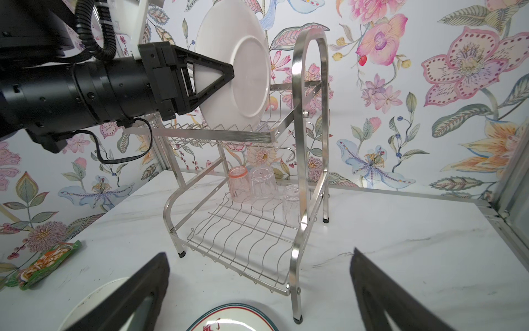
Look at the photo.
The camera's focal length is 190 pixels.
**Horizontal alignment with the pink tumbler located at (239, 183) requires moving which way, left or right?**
Left

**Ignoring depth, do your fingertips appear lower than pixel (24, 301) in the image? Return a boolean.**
False

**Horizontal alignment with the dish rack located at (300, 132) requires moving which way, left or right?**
Right

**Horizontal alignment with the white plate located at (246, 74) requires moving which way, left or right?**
Left

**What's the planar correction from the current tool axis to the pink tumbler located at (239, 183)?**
Left 4.5 centimeters; down 20.7 centimeters

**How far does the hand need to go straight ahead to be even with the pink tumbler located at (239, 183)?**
About 36.8 centimeters

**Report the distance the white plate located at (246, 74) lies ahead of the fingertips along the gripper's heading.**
About 23.8 centimeters

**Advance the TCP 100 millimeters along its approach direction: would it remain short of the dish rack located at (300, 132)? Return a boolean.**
True

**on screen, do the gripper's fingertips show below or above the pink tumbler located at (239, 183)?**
Below

